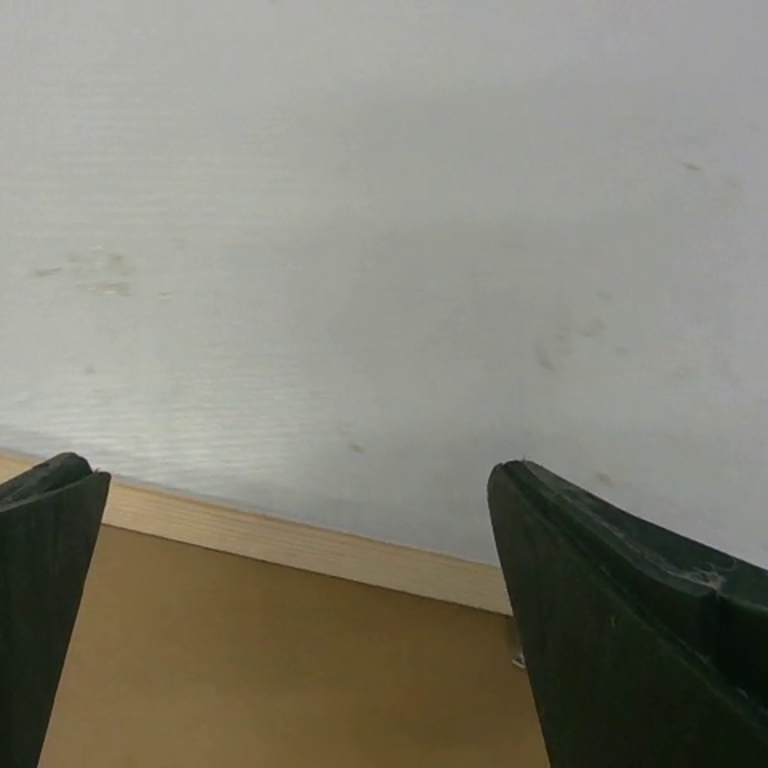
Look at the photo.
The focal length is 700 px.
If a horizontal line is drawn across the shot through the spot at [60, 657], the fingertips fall above it.
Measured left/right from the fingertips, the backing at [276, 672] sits 0.8 centimetres left.
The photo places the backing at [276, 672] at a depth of 24.1 centimetres.
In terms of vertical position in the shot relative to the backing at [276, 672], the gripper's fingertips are further up.
